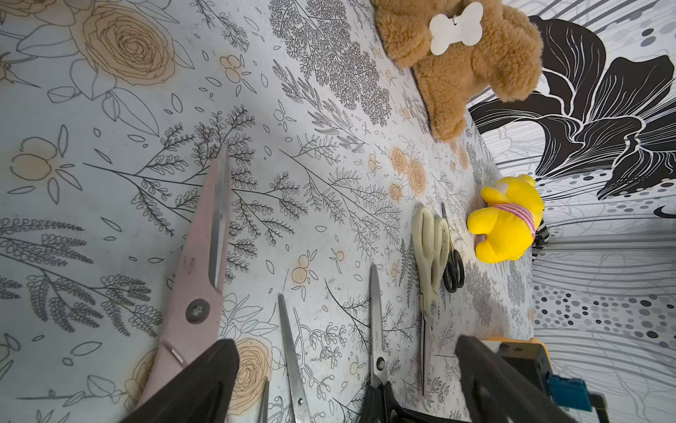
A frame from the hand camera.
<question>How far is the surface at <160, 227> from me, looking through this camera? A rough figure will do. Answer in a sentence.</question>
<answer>The camera is separated from the surface at <160, 227> by 125 mm.</answer>
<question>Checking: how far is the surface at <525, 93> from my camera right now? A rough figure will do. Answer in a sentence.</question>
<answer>From where the picture was taken, the surface at <525, 93> is about 267 mm away.</answer>
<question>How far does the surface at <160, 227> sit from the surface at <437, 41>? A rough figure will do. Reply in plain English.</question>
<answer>Straight-line distance, the surface at <437, 41> to the surface at <160, 227>: 311 mm.</answer>
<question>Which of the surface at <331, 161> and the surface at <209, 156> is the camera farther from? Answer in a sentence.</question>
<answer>Seen from the camera, of the surface at <331, 161> and the surface at <209, 156> the further one is the surface at <331, 161>.</answer>
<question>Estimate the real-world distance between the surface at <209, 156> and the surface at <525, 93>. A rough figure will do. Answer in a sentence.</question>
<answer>The distance separating the surface at <209, 156> and the surface at <525, 93> is roughly 325 mm.</answer>
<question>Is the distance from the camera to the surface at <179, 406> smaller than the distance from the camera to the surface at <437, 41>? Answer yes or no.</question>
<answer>yes</answer>
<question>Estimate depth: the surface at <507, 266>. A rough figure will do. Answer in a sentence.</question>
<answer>From where the picture was taken, the surface at <507, 266> is about 529 mm away.</answer>
